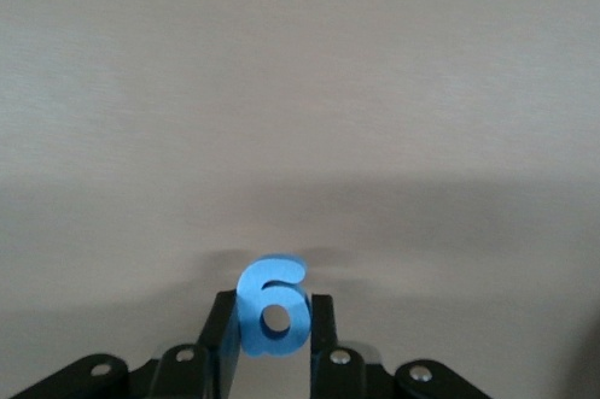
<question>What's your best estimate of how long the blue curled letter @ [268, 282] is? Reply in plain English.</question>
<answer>Somewhere around 1.3 inches.</answer>
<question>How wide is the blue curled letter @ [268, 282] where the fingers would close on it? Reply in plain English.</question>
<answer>It measures about 0.9 inches.</answer>
